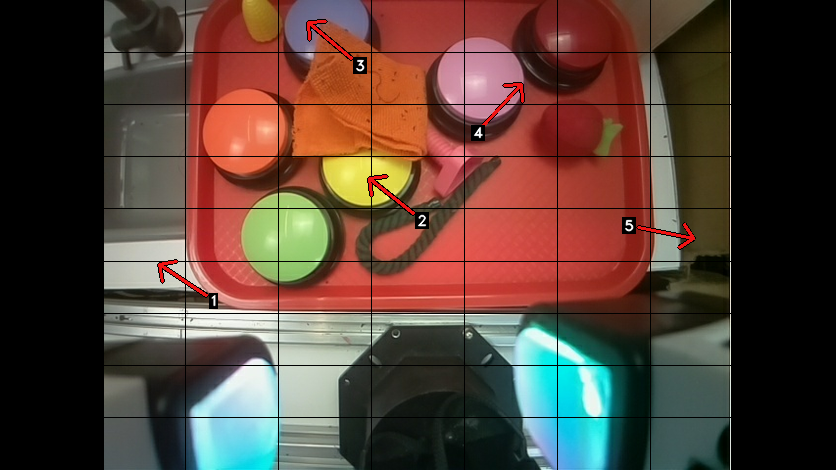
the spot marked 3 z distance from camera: 25.6 centimetres.
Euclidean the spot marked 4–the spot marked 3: 18.3 centimetres.
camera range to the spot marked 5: 29.1 centimetres.
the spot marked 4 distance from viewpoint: 25.6 centimetres.
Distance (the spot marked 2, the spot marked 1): 21.1 centimetres.
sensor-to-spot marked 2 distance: 24.9 centimetres.
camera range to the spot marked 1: 28.2 centimetres.
